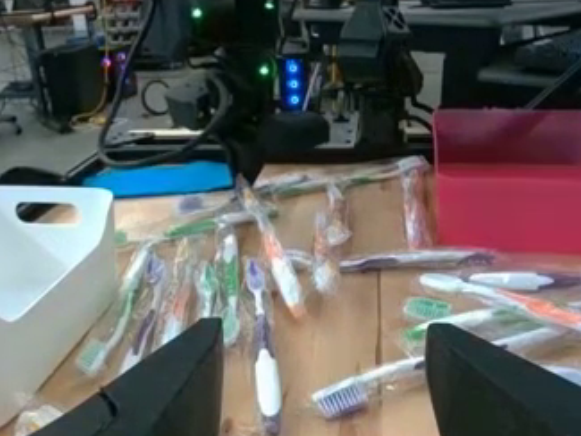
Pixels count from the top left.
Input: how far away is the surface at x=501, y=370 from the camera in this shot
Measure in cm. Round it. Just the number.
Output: 8
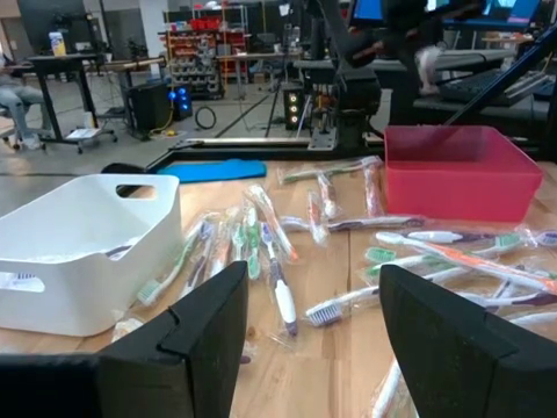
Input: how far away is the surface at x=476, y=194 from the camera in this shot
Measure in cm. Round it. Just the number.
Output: 48
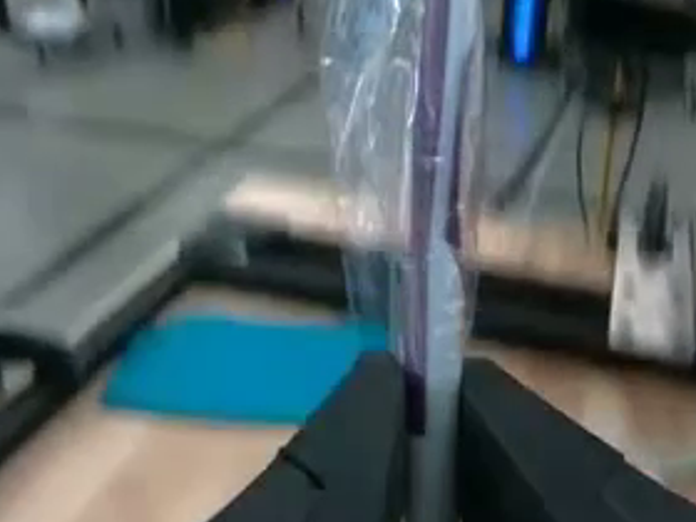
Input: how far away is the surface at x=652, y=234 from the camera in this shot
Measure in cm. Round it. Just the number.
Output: 57
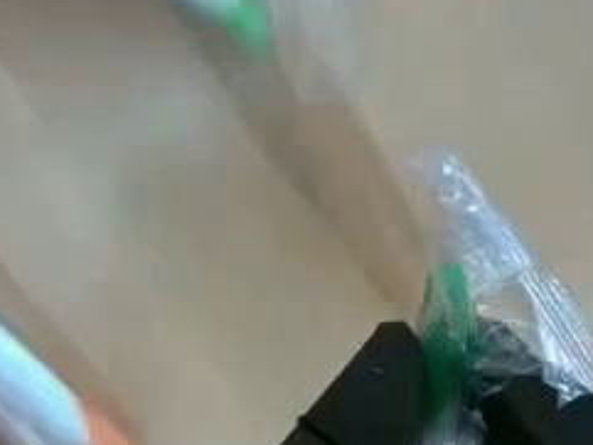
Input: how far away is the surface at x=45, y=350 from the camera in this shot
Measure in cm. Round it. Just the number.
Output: 18
